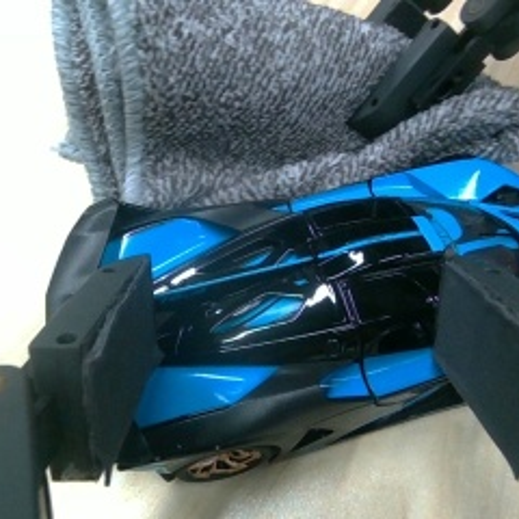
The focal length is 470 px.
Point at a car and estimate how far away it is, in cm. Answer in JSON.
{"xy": [297, 280], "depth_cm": 11.2}
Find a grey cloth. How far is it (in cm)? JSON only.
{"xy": [217, 87], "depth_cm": 13.1}
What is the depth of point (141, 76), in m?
0.12
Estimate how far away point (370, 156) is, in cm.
14.8
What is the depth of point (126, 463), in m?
0.08
